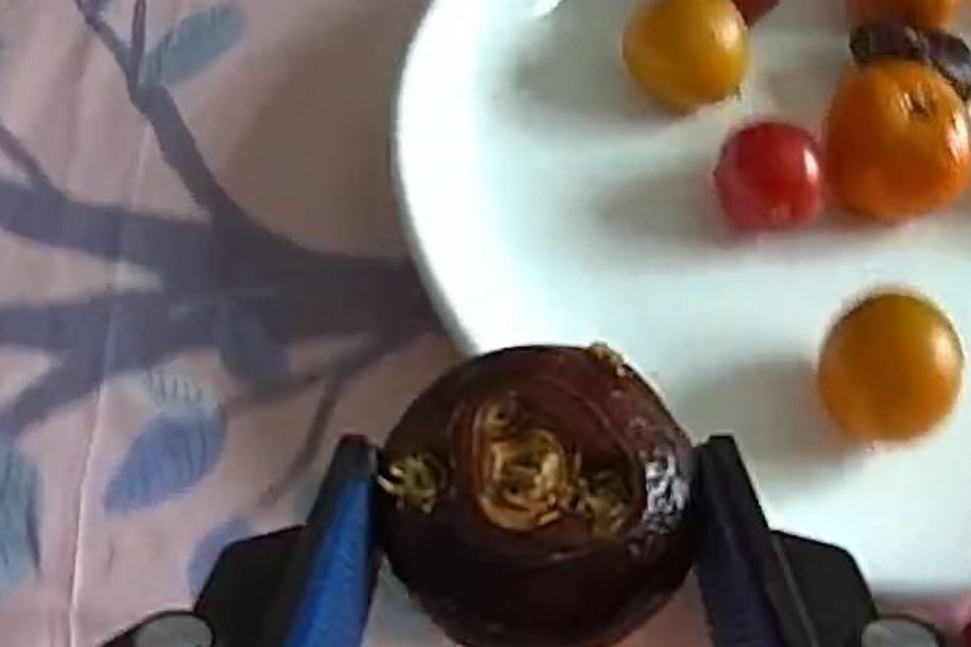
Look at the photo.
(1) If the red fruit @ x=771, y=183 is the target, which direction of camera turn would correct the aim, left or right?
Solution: right
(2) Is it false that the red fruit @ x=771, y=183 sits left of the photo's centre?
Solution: yes
